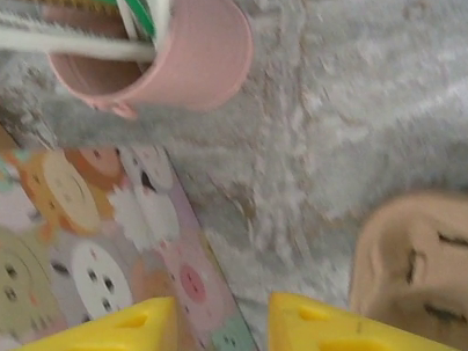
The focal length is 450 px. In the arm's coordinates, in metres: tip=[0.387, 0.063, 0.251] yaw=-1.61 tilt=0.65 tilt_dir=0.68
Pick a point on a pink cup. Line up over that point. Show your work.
Pink cup: at (197, 72)
Going straight down, the gripper lands at: (365, 215)
Gap right in the image: about -0.095 m
Gap up in the image: about 0.087 m
Image right, in the arm's axes = (cos(yaw), sin(yaw)) = (cos(-1.61), sin(-1.61)) = (-0.039, -0.999)
Image up, in the arm's axes = (-sin(yaw), cos(yaw)) = (0.999, -0.039)
Move = gap right * image right + gap up * image up = -0.095 * (-0.039, -0.999) + 0.087 * (0.999, -0.039) = (0.091, 0.092) m
New position = tip + move = (0.387, 0.063) + (0.091, 0.092) = (0.478, 0.155) m
Distance to move = sqrt(0.091^2 + 0.092^2) = 0.129 m
Lined up before moving (within 0.02 m)? 0.129 >= 0.02, so no
